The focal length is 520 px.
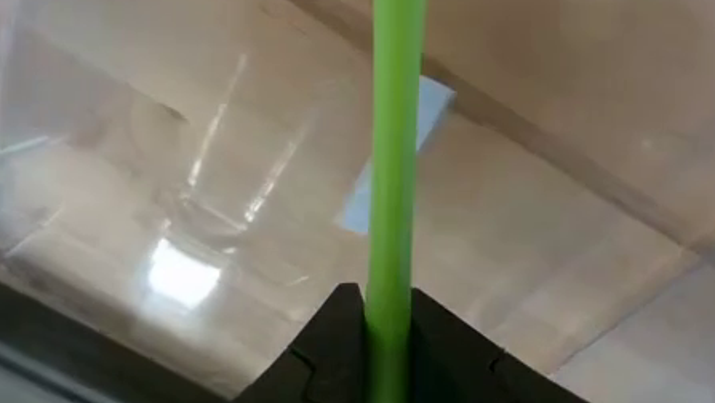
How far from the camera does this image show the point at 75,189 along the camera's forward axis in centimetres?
14.4

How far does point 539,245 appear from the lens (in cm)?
13.2

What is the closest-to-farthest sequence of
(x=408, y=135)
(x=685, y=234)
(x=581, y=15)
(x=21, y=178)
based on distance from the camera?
(x=408, y=135) < (x=581, y=15) < (x=685, y=234) < (x=21, y=178)

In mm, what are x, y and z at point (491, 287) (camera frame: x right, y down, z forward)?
(36, 23, 140)

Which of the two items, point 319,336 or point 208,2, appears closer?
point 319,336

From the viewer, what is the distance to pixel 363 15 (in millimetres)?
108

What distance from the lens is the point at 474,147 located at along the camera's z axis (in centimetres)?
12.1

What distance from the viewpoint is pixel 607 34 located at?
105 millimetres

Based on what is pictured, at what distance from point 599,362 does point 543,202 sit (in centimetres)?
5.6

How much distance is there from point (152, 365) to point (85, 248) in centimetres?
5.0

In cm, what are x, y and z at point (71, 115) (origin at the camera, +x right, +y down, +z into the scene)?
(-7.5, -2.2, 13.2)

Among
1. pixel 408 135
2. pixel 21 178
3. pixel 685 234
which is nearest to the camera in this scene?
pixel 408 135

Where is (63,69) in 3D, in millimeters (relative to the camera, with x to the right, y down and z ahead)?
(-73, -33, 125)

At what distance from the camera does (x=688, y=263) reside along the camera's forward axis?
128 mm

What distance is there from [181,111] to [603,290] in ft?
0.383

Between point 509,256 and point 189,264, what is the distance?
0.091 meters

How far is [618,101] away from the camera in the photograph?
11.1 centimetres

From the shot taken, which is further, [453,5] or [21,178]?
[21,178]

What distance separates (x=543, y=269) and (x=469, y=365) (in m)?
0.072

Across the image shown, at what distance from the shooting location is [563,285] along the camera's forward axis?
137 mm

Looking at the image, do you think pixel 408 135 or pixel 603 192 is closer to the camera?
pixel 408 135

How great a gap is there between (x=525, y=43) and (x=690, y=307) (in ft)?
0.271

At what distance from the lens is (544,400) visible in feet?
0.202
